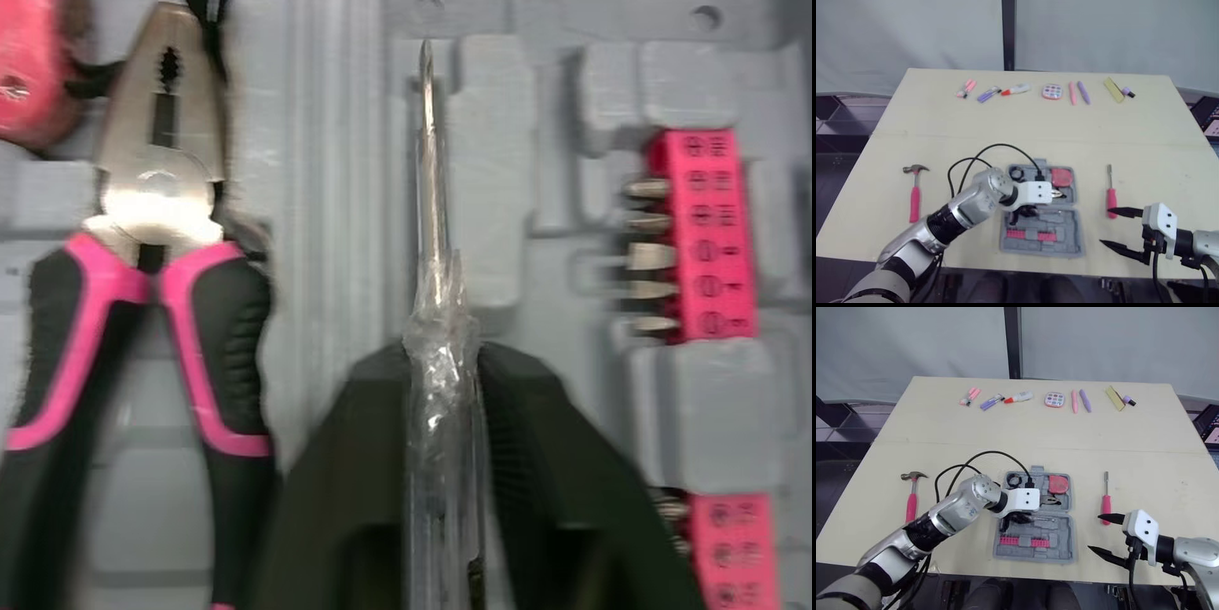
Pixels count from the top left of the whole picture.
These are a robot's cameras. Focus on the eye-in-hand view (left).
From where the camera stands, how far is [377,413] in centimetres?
7.5

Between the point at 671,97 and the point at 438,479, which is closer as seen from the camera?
the point at 438,479

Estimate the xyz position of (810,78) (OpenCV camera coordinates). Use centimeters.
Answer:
(9.6, -5.4, 12.8)

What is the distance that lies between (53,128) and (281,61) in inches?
2.02

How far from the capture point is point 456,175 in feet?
0.38

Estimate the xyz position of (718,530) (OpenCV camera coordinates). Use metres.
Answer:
(0.062, 0.045, 0.106)

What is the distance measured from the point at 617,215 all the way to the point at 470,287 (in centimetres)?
3.8

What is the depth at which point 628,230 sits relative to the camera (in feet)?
0.40

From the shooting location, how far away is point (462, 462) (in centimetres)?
9.4

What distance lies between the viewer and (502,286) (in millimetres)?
111

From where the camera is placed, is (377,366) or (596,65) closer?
(377,366)

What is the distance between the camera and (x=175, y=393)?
11.2 cm

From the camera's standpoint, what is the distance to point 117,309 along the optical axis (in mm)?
104

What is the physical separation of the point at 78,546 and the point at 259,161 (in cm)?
8.8

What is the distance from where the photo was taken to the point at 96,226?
0.11 m

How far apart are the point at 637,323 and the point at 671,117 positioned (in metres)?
0.04

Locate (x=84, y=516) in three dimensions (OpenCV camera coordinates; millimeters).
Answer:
(-66, 43, 108)

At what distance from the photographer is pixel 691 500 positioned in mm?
107

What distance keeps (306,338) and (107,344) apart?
3.9cm

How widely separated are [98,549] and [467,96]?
12.3 centimetres

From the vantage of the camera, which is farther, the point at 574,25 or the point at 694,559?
the point at 574,25
